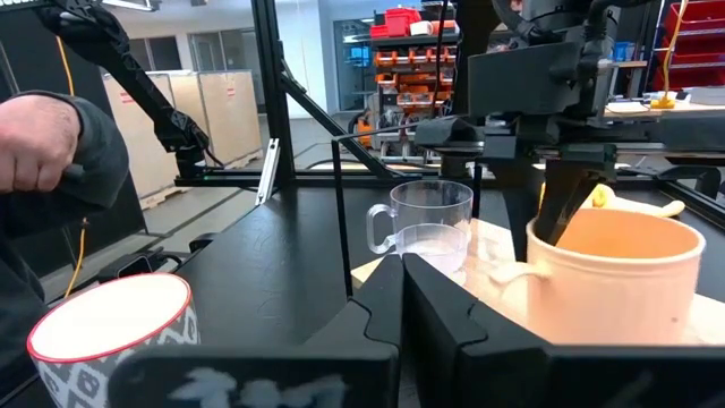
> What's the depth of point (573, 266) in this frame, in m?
0.210 meters
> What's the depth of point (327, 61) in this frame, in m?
4.567 meters
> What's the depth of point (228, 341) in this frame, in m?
0.345 meters
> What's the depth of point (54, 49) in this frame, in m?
2.031 meters
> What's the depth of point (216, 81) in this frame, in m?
3.333 meters
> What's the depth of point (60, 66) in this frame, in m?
2.067 meters
